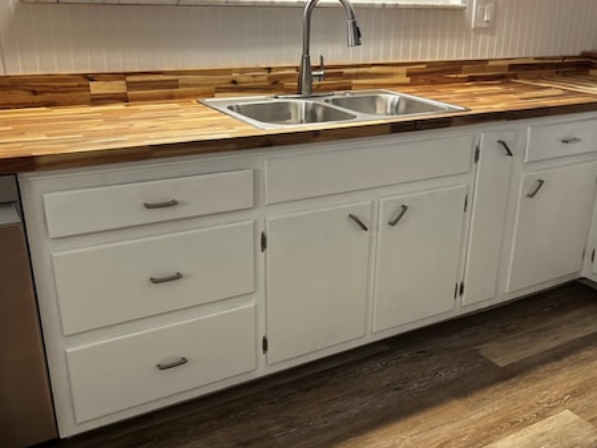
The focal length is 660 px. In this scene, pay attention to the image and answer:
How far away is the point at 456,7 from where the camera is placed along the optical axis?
2769mm

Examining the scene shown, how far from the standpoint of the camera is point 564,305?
279 cm

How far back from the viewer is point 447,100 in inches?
97.0

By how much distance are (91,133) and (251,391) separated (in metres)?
0.97

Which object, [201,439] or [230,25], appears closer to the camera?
[201,439]

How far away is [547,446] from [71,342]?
1.39 metres

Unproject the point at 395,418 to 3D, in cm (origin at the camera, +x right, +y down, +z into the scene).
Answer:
(31, 61, 204)

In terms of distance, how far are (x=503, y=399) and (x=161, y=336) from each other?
1.13 metres

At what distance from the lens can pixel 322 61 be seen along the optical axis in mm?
2442

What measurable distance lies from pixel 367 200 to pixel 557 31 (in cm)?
171

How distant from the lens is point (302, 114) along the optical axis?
2370 mm

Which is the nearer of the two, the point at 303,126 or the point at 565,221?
the point at 303,126

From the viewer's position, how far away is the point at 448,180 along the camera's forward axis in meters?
2.25

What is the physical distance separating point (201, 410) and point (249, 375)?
190 millimetres

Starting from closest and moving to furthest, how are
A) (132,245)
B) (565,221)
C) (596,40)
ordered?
(132,245) < (565,221) < (596,40)

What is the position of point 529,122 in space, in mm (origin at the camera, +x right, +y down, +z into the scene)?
(844, -368, 2370)

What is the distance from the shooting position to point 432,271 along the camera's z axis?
2.34 m

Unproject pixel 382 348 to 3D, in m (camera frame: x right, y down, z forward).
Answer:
(0.31, 0.47, 2.43)

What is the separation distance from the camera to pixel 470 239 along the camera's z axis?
239 cm

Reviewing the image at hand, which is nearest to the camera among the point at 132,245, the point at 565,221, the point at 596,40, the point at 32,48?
the point at 132,245

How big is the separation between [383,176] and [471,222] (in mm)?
474

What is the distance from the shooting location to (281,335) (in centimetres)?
208

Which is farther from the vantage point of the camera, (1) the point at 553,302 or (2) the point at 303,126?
(1) the point at 553,302
